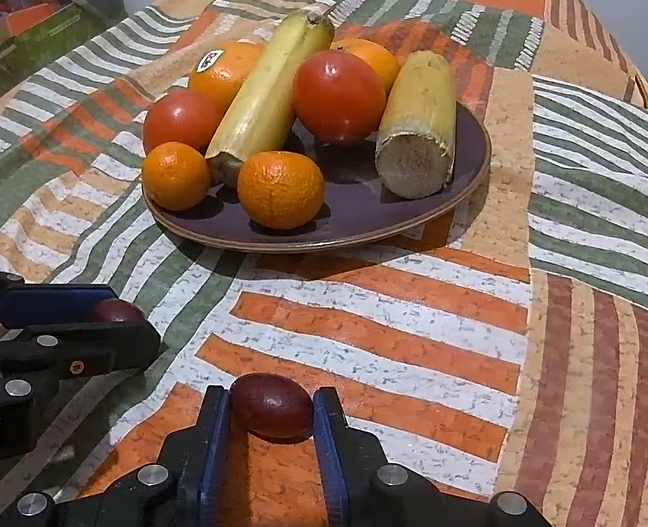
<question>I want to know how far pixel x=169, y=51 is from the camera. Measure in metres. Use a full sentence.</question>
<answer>From the viewpoint of this photo, pixel x=169, y=51 is 0.383 m away.</answer>
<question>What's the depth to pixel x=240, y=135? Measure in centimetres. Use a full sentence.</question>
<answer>The distance between the lens and pixel x=240, y=135 is 17.7 cm.</answer>
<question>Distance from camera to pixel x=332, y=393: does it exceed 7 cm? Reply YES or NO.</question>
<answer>YES</answer>
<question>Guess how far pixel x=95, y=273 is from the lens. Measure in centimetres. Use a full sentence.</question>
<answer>Along the camera's viewing axis, pixel x=95, y=273 is 17.4 cm out.</answer>
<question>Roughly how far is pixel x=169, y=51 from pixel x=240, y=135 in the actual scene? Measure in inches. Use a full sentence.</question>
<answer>Measured in 3D, the distance from pixel x=169, y=51 to pixel x=240, y=135 is 12.0 in.</answer>
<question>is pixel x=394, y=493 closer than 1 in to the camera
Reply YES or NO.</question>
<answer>NO</answer>
